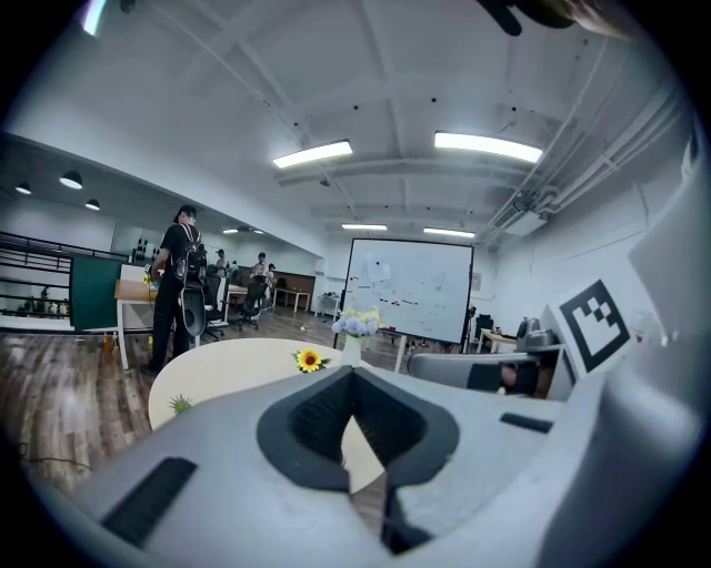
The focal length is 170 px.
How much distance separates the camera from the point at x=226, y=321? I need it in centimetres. ~274.0cm
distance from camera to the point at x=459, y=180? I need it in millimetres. ~2410mm
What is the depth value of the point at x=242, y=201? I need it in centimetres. ~264.9cm
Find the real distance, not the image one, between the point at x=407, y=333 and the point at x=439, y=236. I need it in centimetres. ~377.8cm
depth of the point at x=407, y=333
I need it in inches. ~55.9in
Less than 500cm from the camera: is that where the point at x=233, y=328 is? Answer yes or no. yes
